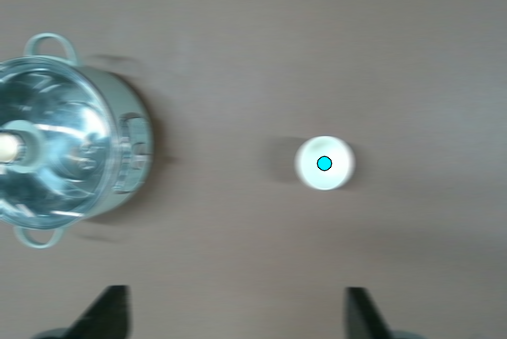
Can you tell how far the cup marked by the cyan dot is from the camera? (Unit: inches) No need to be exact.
approximately 21 inches
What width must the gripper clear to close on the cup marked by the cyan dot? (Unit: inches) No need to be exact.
approximately 3 inches
